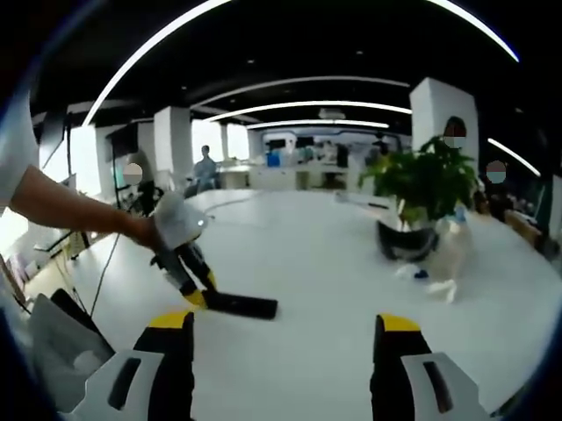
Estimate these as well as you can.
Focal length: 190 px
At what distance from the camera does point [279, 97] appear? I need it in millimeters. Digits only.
4088
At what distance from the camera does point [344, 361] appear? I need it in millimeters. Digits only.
190
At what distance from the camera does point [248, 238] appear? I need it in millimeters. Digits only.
564
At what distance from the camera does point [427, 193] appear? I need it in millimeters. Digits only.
352
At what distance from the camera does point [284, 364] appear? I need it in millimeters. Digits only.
196
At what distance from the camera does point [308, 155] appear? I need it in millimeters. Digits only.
4927
